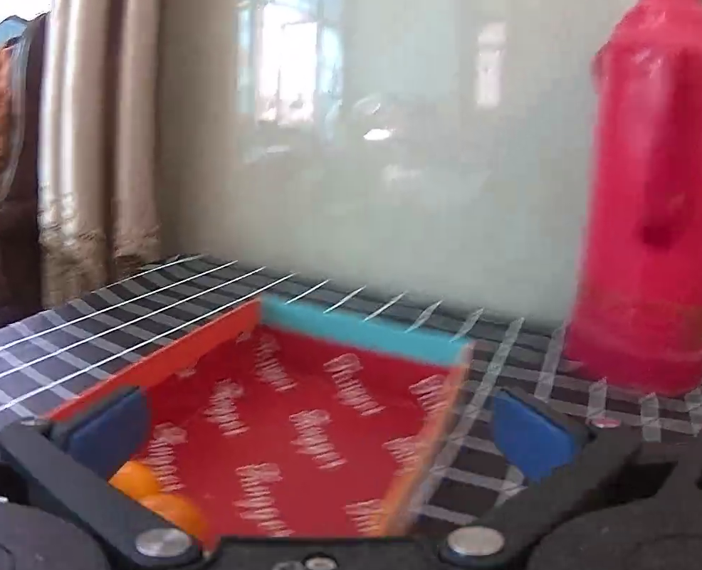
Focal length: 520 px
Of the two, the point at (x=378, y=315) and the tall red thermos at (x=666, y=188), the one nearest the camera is the tall red thermos at (x=666, y=188).
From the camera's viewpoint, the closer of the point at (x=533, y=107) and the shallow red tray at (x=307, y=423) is the shallow red tray at (x=307, y=423).
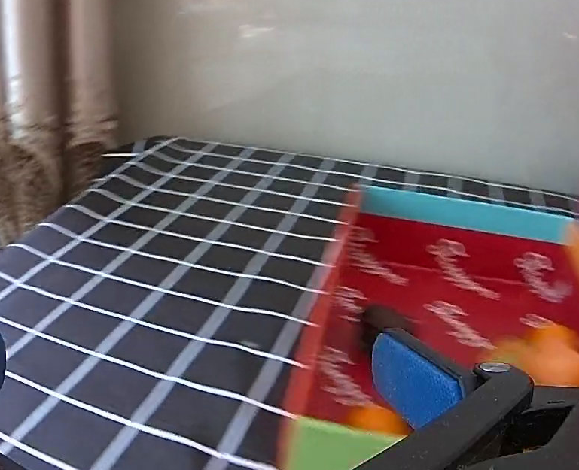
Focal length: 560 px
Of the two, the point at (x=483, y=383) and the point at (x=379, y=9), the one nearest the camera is the point at (x=483, y=383).
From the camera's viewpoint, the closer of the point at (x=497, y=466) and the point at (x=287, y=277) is the point at (x=497, y=466).
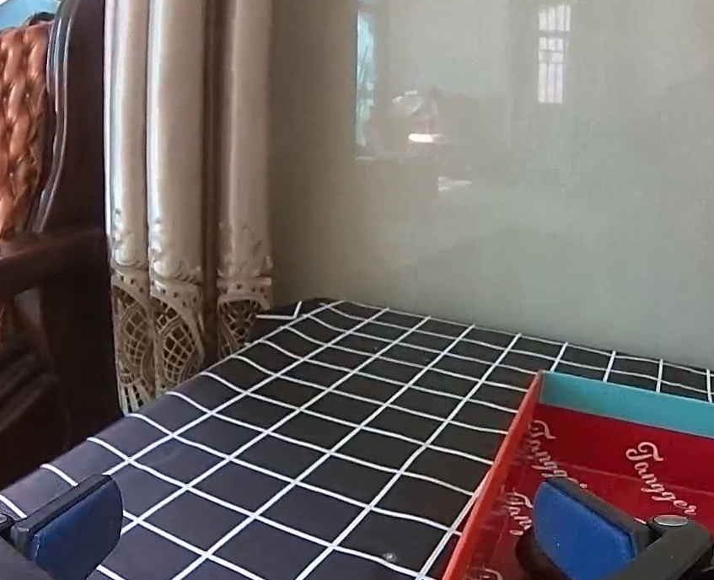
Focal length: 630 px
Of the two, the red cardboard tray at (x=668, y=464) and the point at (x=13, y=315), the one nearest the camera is the red cardboard tray at (x=668, y=464).
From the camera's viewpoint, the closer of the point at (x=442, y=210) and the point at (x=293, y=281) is the point at (x=442, y=210).
